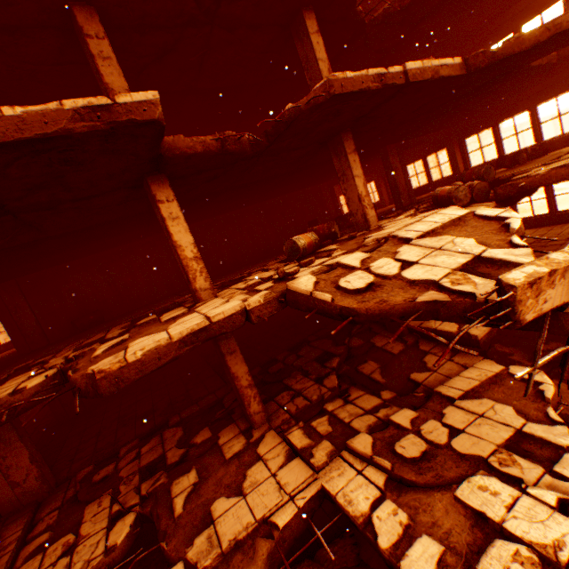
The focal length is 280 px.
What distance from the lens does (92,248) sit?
10.1 meters

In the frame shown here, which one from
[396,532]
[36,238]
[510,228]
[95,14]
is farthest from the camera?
[36,238]

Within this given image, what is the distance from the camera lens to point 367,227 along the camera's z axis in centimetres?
797

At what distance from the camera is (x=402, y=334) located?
8.51m

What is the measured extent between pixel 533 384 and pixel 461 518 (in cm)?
363

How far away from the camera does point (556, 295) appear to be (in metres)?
2.43

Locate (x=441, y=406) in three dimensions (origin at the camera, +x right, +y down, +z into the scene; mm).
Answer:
(3049, 2375, 5527)

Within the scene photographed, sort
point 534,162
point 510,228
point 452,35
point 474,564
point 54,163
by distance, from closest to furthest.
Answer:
point 474,564
point 54,163
point 510,228
point 534,162
point 452,35

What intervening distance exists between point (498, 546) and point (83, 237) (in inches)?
407

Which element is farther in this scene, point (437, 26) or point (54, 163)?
point (437, 26)

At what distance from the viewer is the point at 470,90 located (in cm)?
827

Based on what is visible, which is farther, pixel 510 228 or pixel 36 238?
pixel 36 238

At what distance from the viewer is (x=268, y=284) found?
17.2 feet

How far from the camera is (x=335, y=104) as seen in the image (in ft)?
17.9

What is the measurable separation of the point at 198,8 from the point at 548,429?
9878mm

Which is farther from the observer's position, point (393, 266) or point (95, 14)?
point (95, 14)

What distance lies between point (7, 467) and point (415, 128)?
15530 mm

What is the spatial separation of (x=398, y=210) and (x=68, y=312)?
13.7 m

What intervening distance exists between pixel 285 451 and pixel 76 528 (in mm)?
4494

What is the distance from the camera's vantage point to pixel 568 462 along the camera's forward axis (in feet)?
12.2

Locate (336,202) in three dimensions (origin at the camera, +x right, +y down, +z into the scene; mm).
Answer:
(3114, -4923, 17031)

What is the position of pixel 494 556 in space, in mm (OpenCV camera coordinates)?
(2174, 2817, 2941)

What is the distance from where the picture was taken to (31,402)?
4.36 metres
